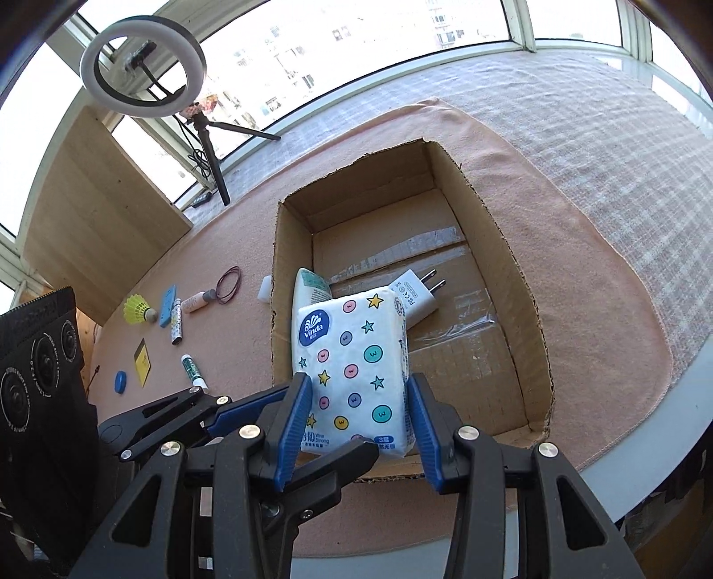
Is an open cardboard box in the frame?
yes
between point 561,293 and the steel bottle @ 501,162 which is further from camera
no steel bottle visible
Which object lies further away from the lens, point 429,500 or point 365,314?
point 429,500
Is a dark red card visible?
no
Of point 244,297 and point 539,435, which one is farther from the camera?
point 244,297
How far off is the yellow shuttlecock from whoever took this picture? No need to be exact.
0.39 m
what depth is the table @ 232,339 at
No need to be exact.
0.30 m
